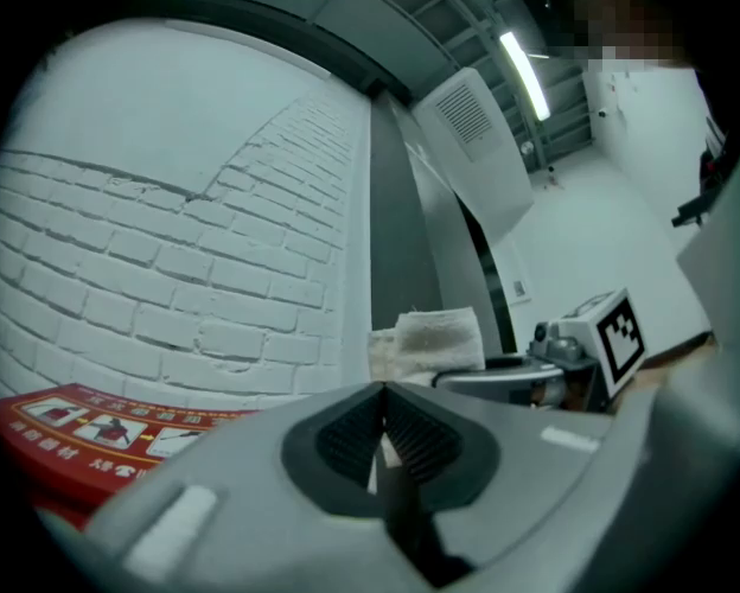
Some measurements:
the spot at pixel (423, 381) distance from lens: 143 millimeters
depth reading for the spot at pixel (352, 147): 724 millimeters
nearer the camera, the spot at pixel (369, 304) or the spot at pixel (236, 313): The spot at pixel (236, 313)
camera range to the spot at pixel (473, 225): 2487 millimeters
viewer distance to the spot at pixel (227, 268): 296 millimeters
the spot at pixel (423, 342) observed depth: 149 millimeters
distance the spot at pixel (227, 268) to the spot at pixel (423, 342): 372 millimeters
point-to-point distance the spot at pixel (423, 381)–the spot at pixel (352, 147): 1002 millimeters
